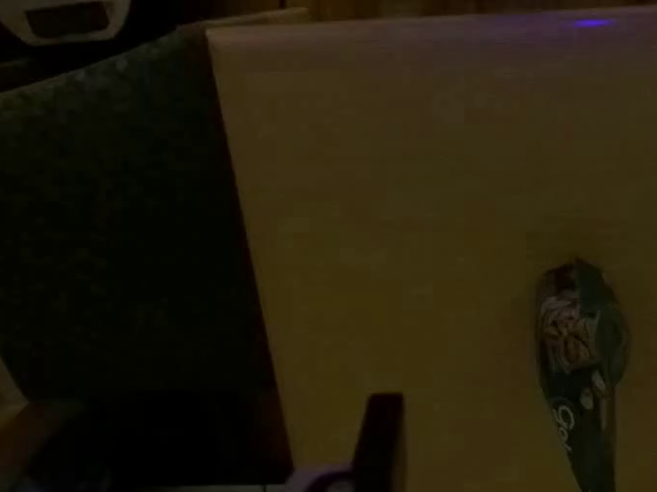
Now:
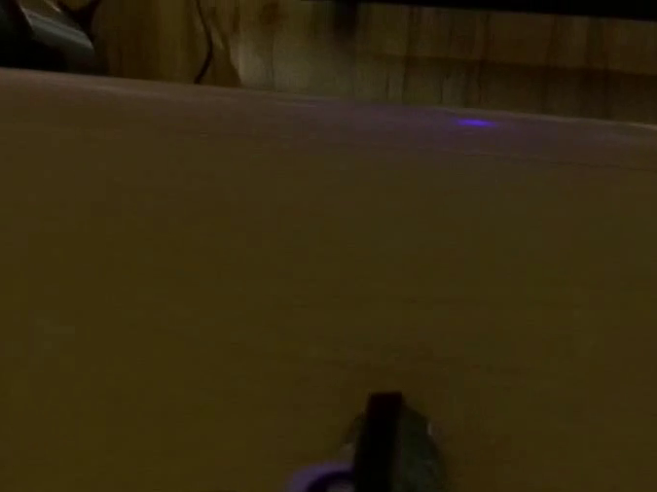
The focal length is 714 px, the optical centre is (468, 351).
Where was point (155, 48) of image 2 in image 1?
out of view
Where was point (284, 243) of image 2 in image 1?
[480, 144]
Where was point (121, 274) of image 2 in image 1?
[357, 183]
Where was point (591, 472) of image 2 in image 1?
out of view
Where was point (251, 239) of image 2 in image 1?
[454, 144]
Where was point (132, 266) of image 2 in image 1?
[365, 176]
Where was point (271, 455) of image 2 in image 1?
[481, 308]
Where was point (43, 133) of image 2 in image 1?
[286, 79]
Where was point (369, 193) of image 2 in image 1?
[545, 94]
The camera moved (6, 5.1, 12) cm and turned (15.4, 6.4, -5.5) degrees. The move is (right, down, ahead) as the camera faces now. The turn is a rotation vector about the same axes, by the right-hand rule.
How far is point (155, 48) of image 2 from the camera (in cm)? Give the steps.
In image 1: out of view, so can't triangulate
Depth ~ 110.0 cm
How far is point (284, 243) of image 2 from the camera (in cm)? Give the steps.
In image 1: (480, 144)
Lens distortion: small
With the camera's turn undone = (480, 144) rotated by (-15.4, -6.4, 5.5) degrees = (411, 339)
Disparity in x = 411 - 284 = 127 px
Pixels from centre = 411 - 468 = -57 px
Depth = (focal length * move right - pixels from centre * move ahead) / disparity = (714 * 6 - (-57) * 12) / 127 = (4284 - (-684)) / 127 = 4968 / 127 = 39.1 cm
